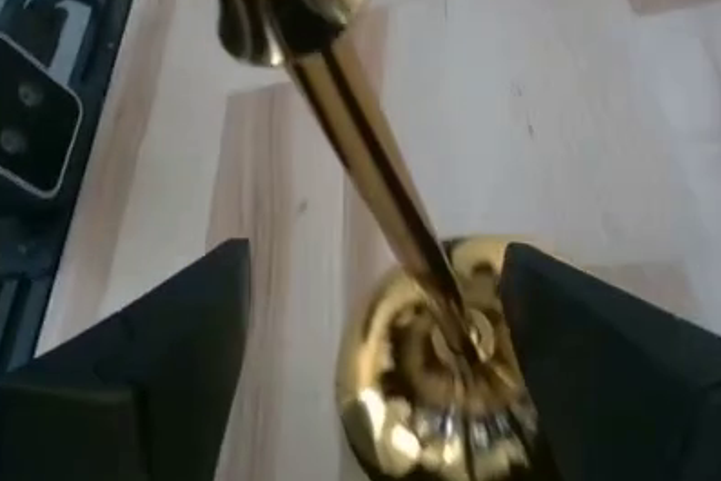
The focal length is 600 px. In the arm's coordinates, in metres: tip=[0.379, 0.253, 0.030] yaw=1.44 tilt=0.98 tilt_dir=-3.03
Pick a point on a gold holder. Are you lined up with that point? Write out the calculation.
Gold holder: pixel (436, 407)
Where the gripper would land if it went straight down: (380, 266)
Offset right in the picture ≈ 0.002 m
Offset up in the picture ≈ -0.019 m
Picture right, in the arm's axes = (cos(yaw), sin(yaw)) = (cos(1.44), sin(1.44)) = (0.130, 0.991)
Picture up, in the arm's axes = (-sin(yaw), cos(yaw)) = (-0.991, 0.130)
Move = offset right × picture right + offset up × picture up = 0.002 × (0.130, 0.991) + (-0.019) × (-0.991, 0.130) = (0.019, 0.000) m
Goal = tip + move = (0.379, 0.253) + (0.019, 0.000) = (0.398, 0.253) m
Length of the move = √(0.019² + 0.000²) = 0.019 m
Lined up (within 0.02 m)? 0.019 < 0.02, so yes
